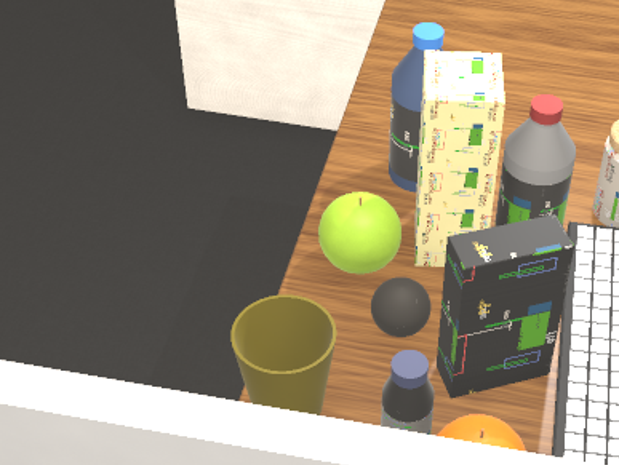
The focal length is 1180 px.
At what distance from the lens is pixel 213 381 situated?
6.844 feet

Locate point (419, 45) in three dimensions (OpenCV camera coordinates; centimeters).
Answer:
(10.8, -18.3, 115.7)

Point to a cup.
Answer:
(285, 347)

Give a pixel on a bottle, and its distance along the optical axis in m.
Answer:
(536, 165), 1.100 m

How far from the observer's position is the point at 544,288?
38.94 inches

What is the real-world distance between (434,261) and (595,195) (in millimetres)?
190

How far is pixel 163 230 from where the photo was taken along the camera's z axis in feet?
7.743

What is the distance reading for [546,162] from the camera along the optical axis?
1.098 meters

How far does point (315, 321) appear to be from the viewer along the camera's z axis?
3.369ft

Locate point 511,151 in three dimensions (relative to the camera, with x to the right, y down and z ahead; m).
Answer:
(0.191, -0.078, 1.115)

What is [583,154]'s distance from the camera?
130.3 centimetres

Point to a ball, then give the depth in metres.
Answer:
[400,307], 1.078 metres

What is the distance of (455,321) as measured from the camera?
1.000 meters

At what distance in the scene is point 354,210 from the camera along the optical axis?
1136mm

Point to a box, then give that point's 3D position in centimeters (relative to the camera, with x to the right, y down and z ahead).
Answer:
[503,304], at (16.3, 6.1, 98.9)
